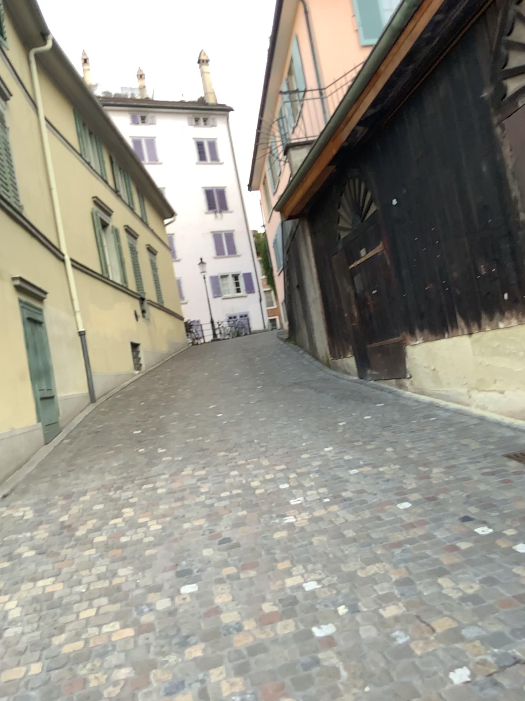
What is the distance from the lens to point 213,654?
251cm

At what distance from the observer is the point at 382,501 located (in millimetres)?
4004

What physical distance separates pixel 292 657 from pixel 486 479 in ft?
7.39

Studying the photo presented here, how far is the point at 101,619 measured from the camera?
296 centimetres

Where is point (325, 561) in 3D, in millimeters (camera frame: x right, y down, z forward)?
(344, 1183, 3238)

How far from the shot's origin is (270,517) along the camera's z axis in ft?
13.1

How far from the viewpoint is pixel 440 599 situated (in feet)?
8.76

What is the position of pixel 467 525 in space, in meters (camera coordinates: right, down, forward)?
(1.19, 1.03, 3.39)

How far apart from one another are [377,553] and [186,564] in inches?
44.2

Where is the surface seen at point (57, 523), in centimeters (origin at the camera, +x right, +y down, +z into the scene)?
(-161, 136, 455)

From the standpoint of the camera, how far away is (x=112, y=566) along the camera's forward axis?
3568 mm

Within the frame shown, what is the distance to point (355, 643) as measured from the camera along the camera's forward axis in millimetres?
2445

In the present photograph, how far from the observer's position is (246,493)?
4.58 metres

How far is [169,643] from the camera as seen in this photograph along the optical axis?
2645 mm
